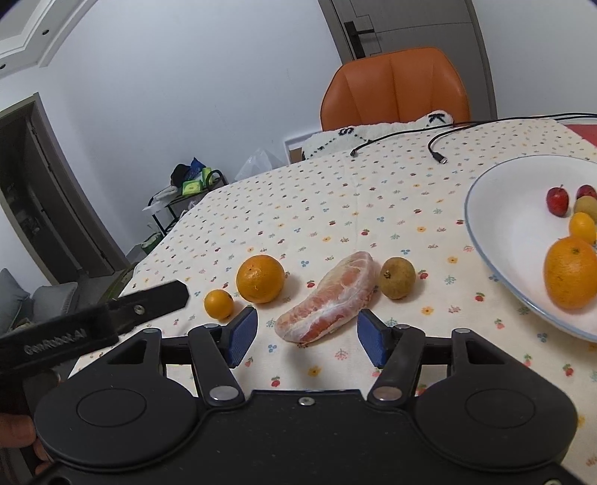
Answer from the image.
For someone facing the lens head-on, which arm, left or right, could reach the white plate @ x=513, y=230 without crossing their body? left
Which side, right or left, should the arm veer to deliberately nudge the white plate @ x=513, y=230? right
